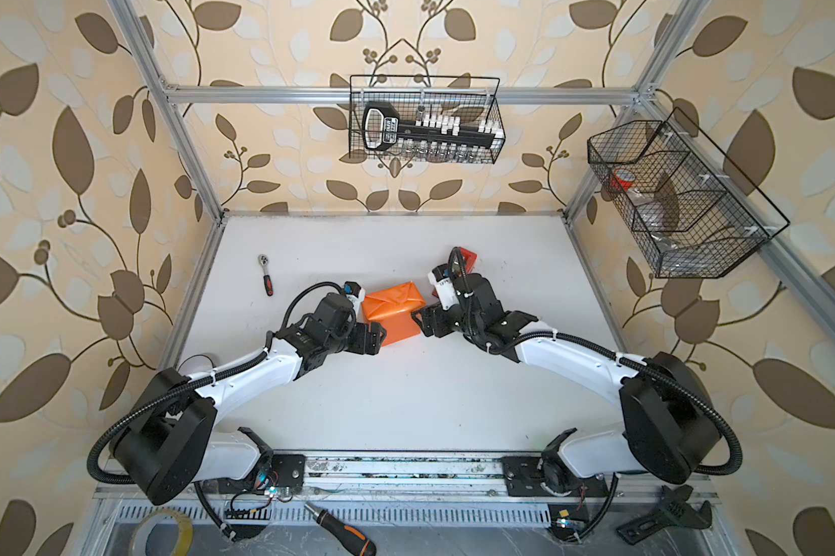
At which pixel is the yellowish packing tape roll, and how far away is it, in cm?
(137, 546), 65.2 cm
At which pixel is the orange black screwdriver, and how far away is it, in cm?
(348, 537), 67.2 cm
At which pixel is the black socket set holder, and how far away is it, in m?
(381, 126), 0.852 m
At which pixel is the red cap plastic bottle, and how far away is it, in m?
(653, 211), 0.803 m
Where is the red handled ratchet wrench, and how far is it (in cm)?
(263, 260), 108.8 cm
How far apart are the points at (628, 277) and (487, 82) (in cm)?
64.5
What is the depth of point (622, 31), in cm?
83.0
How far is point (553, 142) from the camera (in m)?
1.053
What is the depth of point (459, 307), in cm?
70.4
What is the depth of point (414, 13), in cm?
80.3
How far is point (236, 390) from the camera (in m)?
0.490
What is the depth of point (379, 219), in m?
1.226
